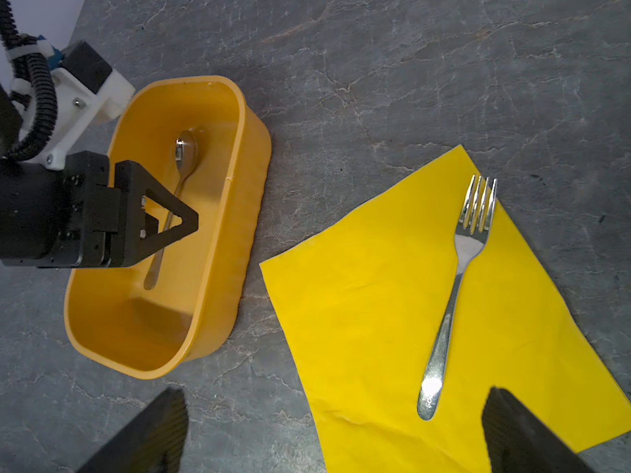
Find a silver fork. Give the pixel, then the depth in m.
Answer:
(456, 297), 0.250 m

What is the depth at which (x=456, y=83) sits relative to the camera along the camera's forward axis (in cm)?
28.3

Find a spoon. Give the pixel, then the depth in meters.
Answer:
(188,156), 0.384 meters

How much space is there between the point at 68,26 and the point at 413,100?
63.6cm

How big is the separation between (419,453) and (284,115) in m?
0.296

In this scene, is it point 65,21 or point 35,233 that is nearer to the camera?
point 35,233

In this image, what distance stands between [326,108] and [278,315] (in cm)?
18.7

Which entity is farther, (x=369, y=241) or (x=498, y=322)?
(x=369, y=241)

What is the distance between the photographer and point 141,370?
283mm

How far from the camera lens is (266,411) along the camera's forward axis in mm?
306

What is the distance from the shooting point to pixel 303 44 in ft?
1.194

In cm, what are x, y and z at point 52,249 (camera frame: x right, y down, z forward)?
(-16.2, 0.6, 22.7)

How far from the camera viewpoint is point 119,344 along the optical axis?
1.103ft

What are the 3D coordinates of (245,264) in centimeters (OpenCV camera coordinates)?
(-6.4, 2.3, 33.0)

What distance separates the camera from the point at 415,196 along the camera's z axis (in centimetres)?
27.9

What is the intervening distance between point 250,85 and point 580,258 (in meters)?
0.342

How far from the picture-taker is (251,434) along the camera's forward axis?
30.8 cm

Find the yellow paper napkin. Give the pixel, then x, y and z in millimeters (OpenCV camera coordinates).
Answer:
(369, 312), at (43, 55, 279)

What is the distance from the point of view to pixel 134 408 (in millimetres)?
369

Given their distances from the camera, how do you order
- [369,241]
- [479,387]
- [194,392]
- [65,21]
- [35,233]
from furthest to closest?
[65,21], [194,392], [369,241], [479,387], [35,233]
